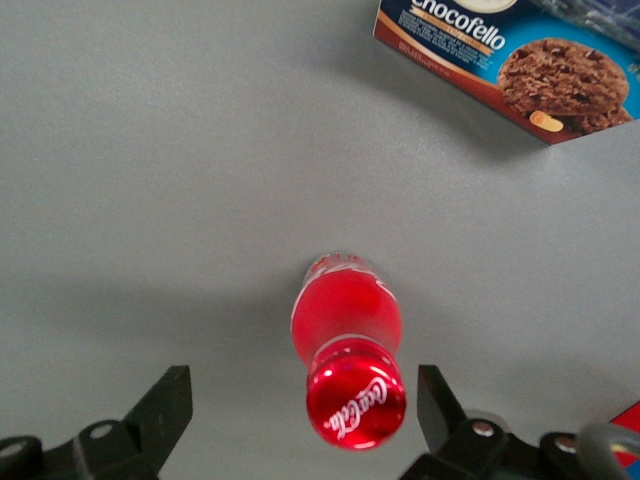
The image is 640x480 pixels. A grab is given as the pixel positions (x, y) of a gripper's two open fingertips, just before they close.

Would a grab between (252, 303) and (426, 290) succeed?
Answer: No

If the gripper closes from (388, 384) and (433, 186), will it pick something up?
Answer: No

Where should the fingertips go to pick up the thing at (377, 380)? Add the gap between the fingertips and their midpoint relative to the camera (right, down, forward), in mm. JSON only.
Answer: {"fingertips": [[280, 372], [422, 350]], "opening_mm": 50, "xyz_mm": [9, 42, 134]}

